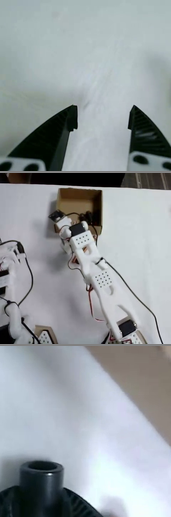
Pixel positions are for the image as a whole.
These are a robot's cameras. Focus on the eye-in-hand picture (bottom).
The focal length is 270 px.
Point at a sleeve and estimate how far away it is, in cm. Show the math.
Location: (41, 513)
Opposite edges: (20, 505), (62, 506)
Size in the image = sqrt((62 - 20)^2 + (506 - 505)^2) = 42 px
True size: about 2.0 cm
Depth = focal length * true size / size in the image = 270 * 2.0 / 42 = 12.9 cm
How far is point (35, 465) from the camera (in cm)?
12.8
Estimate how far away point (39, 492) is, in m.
0.119
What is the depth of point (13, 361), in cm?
11.6
